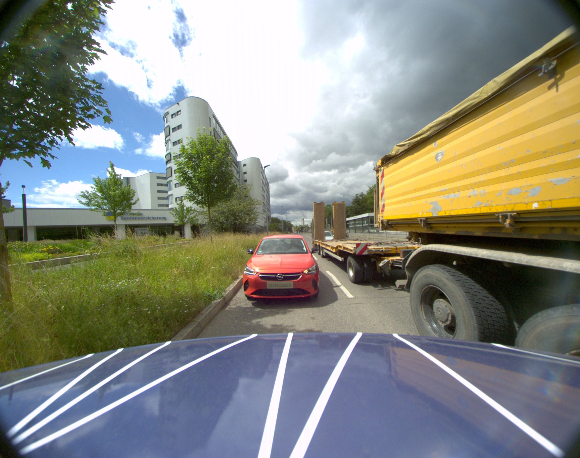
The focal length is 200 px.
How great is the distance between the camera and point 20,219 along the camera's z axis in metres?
27.4

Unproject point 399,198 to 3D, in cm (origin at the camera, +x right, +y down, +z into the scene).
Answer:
(152, -46, 285)

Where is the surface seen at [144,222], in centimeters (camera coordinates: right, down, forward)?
(-2477, -144, 3444)

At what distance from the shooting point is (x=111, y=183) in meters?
15.7

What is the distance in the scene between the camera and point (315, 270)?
450 centimetres

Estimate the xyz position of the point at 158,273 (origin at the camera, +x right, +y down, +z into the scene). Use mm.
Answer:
(-3619, 1148, 5567)

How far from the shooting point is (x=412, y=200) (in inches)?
101

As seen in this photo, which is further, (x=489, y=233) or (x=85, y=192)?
(x=85, y=192)

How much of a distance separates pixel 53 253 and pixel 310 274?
15.8m

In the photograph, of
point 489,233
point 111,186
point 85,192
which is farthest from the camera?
point 111,186

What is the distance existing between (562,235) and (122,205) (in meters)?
21.6

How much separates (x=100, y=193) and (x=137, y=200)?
7.53 feet

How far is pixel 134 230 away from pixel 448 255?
161 feet

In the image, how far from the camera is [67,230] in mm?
38588

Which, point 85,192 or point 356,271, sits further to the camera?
point 85,192

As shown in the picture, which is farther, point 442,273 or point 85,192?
point 85,192

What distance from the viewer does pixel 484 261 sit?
7.17 ft

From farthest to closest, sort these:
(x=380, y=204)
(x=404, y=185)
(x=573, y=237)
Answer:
(x=380, y=204)
(x=404, y=185)
(x=573, y=237)

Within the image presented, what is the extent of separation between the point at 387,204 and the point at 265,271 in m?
2.63

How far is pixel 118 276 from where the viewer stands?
527 centimetres

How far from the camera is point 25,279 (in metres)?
5.02

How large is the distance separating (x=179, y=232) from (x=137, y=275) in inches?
1501

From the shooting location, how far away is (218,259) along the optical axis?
7252mm
